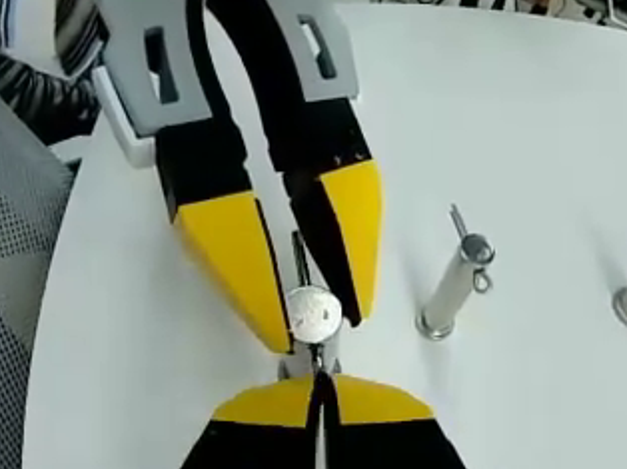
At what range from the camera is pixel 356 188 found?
0.124m

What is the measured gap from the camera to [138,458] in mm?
149

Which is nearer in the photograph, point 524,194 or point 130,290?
point 130,290

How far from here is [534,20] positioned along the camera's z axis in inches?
16.05

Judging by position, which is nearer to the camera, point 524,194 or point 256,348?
point 256,348

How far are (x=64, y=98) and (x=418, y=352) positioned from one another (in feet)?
1.943

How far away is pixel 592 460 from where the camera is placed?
5.71 inches

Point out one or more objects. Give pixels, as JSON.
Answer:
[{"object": "cotter pin", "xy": [304, 272]}]

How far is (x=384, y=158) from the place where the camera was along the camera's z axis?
0.256 meters

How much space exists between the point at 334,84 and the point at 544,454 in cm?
17.7

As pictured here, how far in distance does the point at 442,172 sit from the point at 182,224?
0.618 feet

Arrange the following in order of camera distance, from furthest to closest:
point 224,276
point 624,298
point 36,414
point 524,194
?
point 524,194 → point 624,298 → point 36,414 → point 224,276

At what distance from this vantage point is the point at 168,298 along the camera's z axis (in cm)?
19.6

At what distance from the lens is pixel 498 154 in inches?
10.34

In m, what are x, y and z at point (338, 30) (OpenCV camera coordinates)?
(0.009, -0.069, 0.133)

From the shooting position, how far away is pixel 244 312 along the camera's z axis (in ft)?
0.362

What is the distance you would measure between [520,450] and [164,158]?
0.180 m

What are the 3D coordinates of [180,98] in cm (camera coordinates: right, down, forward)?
(-3.6, -3.7, 10.8)
